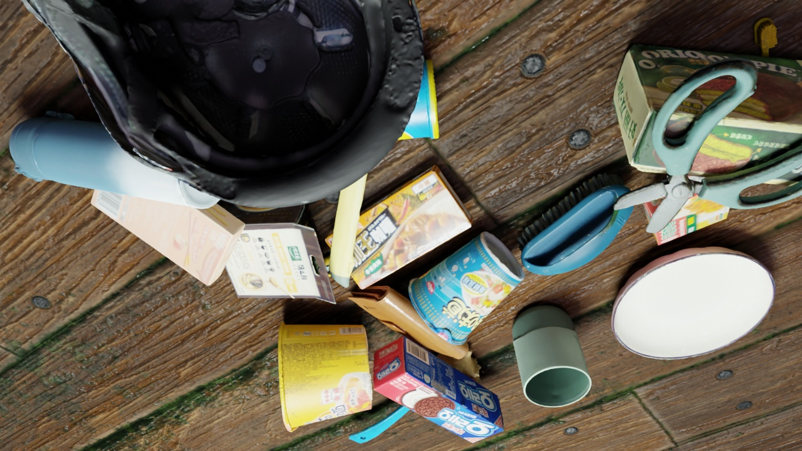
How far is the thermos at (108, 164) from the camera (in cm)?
52.7
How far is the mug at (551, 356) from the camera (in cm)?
74.2
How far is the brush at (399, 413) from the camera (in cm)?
84.5
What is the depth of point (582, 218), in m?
0.60
